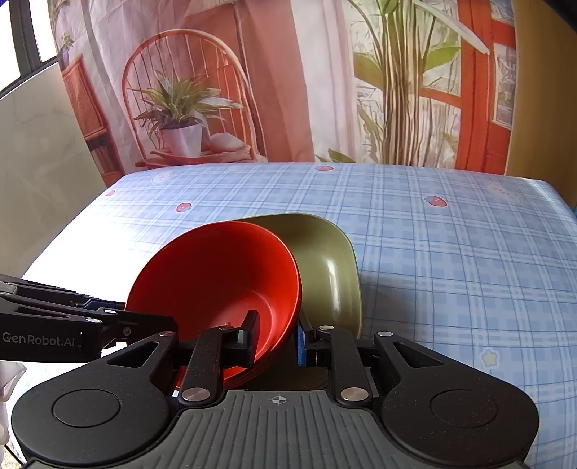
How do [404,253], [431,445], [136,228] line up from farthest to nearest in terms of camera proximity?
[136,228] → [404,253] → [431,445]

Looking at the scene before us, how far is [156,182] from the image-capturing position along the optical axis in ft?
1.651

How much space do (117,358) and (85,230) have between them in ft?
1.579

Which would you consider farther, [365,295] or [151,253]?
[151,253]

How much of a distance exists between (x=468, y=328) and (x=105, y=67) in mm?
940

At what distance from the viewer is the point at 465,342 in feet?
0.539

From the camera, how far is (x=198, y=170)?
0.505 metres

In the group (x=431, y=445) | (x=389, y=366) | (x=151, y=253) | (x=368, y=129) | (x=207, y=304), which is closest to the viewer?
(x=431, y=445)

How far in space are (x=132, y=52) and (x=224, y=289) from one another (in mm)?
688

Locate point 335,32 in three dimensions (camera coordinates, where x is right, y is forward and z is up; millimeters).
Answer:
(102, 336, 373)

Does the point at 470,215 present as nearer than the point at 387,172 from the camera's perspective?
Yes

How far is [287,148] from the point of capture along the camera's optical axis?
1.809 feet

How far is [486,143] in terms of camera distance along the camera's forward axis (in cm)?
33.8

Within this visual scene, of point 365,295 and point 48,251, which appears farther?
point 48,251

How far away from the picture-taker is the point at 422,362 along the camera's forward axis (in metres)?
0.069

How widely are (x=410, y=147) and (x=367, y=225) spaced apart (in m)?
0.267

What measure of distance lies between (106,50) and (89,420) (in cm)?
85.5

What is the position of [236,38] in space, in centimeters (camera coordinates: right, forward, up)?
(-7.6, 39.5, 41.3)

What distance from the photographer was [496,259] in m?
0.212

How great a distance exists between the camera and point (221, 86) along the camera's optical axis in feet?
1.595

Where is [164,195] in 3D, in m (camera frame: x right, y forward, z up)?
(-0.198, 0.443, 0.101)

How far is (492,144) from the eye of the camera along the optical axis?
1.092ft

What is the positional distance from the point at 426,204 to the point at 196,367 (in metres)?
0.328
